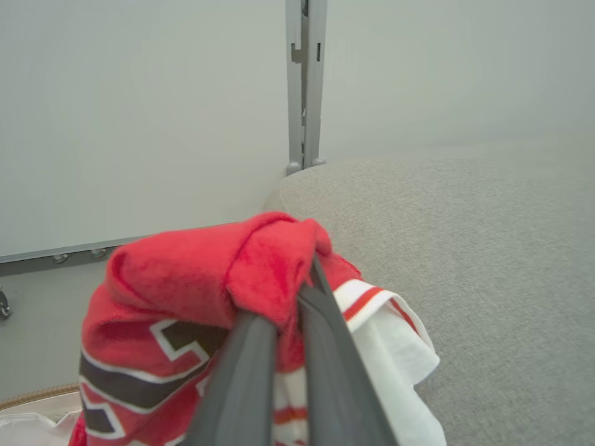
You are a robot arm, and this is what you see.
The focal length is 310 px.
1. If you stretched a string from pixel (2, 295) straight to pixel (78, 98), how long would it be? In inches, please.
18.3 inches.
2. For this image, determine the depth of pixel (78, 98). In inches, please.
21.3 inches.
3. How far back from the lens is pixel (430, 223)? In inches, please.
12.6 inches.
